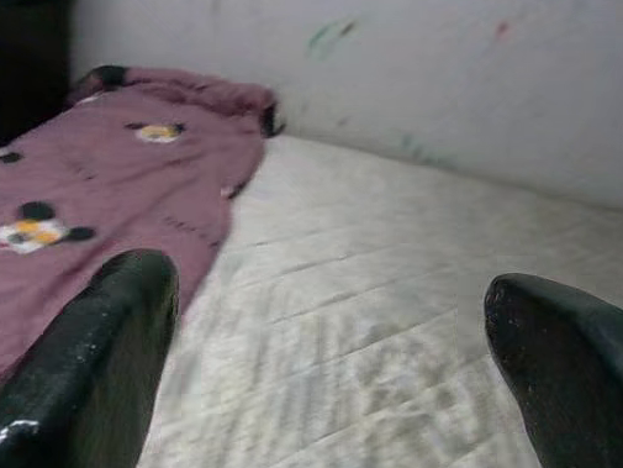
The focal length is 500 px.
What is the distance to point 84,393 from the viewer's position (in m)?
0.059

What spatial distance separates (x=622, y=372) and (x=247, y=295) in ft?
2.286

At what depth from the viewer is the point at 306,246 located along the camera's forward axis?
906mm

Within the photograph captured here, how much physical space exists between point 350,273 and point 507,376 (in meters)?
0.762

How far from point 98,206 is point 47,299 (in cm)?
26.7

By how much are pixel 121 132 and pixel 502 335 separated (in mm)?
1145

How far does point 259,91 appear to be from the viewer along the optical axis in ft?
4.305

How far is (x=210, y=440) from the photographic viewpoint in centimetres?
51.4

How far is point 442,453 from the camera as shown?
56.0cm

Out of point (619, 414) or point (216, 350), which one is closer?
point (619, 414)

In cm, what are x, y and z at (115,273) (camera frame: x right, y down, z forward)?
(-3.3, 0.7, 8.3)

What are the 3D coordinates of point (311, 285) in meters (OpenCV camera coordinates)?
(-0.001, 0.083, 0.801)

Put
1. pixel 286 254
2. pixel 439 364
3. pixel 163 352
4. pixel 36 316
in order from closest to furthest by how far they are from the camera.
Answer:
pixel 163 352 < pixel 36 316 < pixel 439 364 < pixel 286 254

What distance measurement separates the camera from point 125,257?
92 millimetres

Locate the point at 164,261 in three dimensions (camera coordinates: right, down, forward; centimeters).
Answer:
(-2.8, 0.5, 9.5)

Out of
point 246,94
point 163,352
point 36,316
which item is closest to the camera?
point 163,352

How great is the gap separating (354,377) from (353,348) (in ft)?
0.180

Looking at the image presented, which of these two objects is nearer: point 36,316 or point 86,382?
point 86,382

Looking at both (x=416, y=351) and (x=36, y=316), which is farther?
(x=416, y=351)

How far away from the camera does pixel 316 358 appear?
0.656 meters

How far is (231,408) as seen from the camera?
556mm

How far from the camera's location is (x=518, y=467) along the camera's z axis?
56.5 centimetres

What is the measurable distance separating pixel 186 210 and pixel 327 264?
0.863 feet
